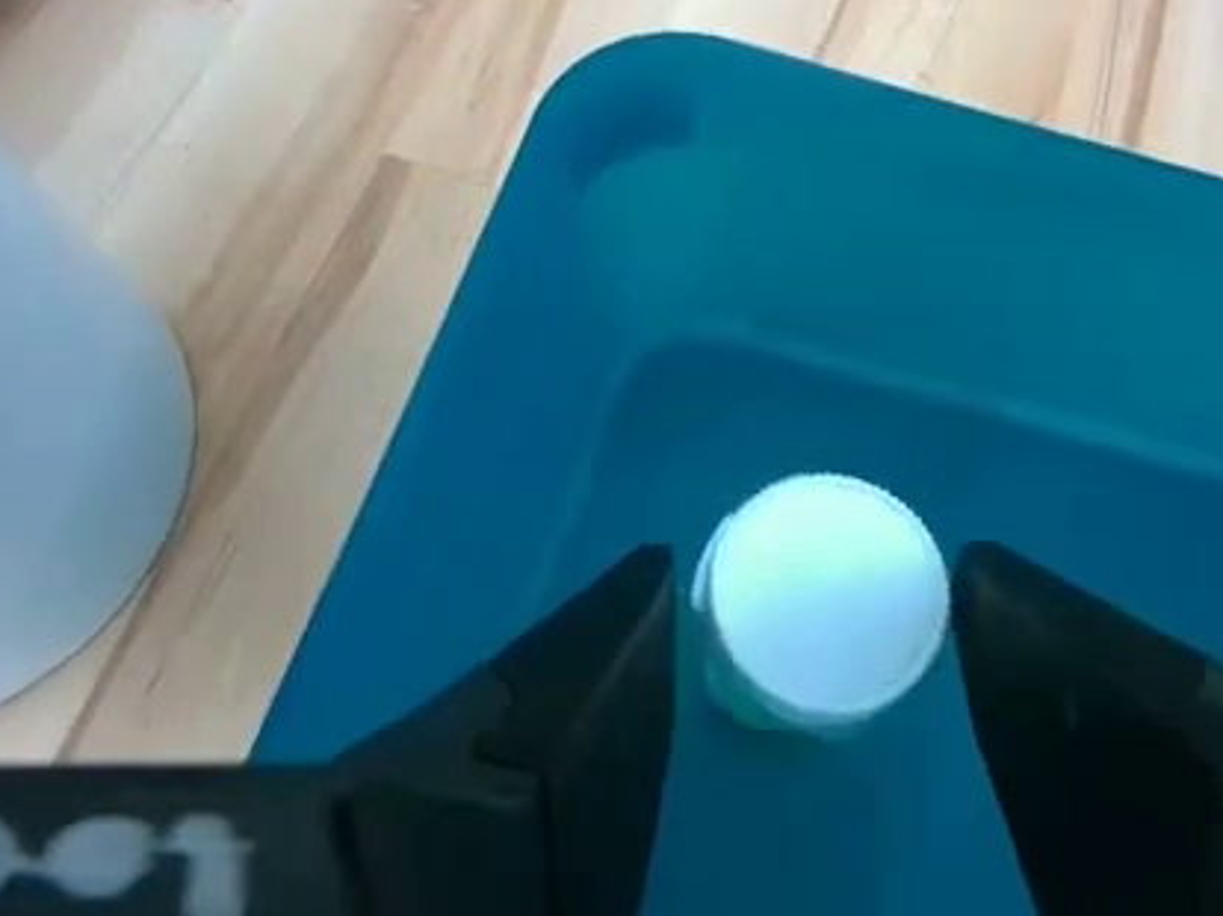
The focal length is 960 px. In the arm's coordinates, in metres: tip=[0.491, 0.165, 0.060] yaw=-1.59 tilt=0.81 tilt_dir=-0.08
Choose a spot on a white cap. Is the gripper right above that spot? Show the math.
White cap: at (816, 598)
Where the gripper would land: (828, 586)
Error right in the image: about -0.002 m
Error up in the image: about -0.003 m
Image right, in the arm's axes = (cos(yaw), sin(yaw)) = (cos(-1.59), sin(-1.59)) = (-0.019, -1.000)
Image up, in the arm's axes = (-sin(yaw), cos(yaw)) = (1.000, -0.019)
Move = error right * image right + error up * image up = -0.002 * (-0.019, -1.000) + (-0.003) * (1.000, -0.019) = (-0.003, 0.002) m
Goal = tip + move = (0.491, 0.165) + (-0.003, 0.002) = (0.488, 0.167) m
Distance to move = sqrt((-0.003)^2 + 0.002^2) = 0.004 m
Lined up (within 0.02 m)? 0.004 < 0.02, so yes
